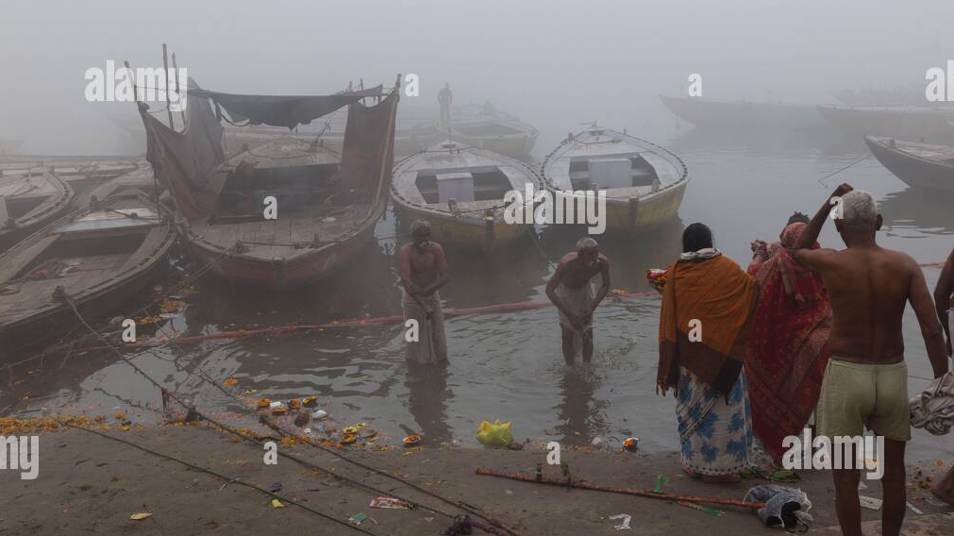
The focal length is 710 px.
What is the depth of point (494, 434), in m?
6.180
